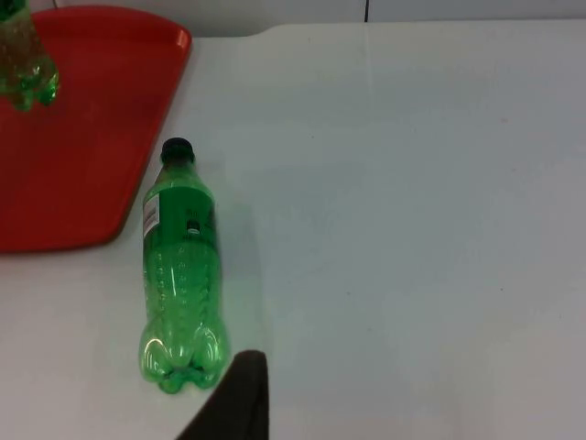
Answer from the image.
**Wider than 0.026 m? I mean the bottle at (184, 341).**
Yes

